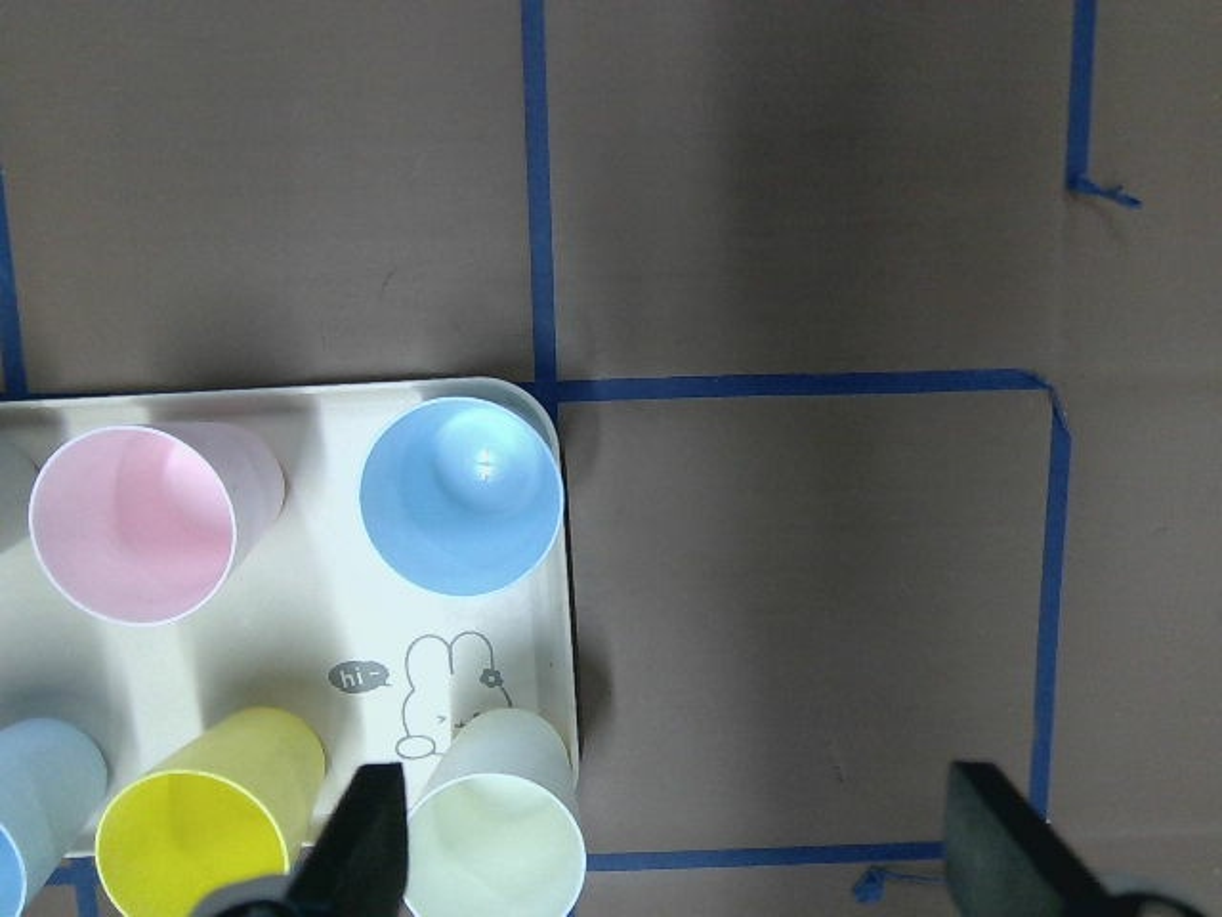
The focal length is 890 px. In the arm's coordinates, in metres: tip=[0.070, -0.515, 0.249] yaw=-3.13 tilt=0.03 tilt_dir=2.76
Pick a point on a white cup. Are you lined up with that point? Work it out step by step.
White cup: pixel (493, 835)
Going straight down, the gripper lands at: (631, 515)
Error right in the picture ≈ -0.069 m
Error up in the picture ≈ -0.151 m
Picture right, in the arm's axes = (cos(yaw), sin(yaw)) = (cos(-3.13), sin(-3.13)) = (-1.000, -0.012)
Picture up, in the arm's axes = (-sin(yaw), cos(yaw)) = (0.012, -1.000)
Move = error right × picture right + error up × picture up = -0.069 × (-1.000, -0.012) + (-0.151) × (0.012, -1.000) = (0.067, 0.152) m
Goal = tip + move = (0.070, -0.515) + (0.067, 0.152) = (0.137, -0.363) m
Length of the move = √(0.067² + 0.152²) = 0.166 m
Lined up (within 0.02 m)? 0.166 ≥ 0.02, so no
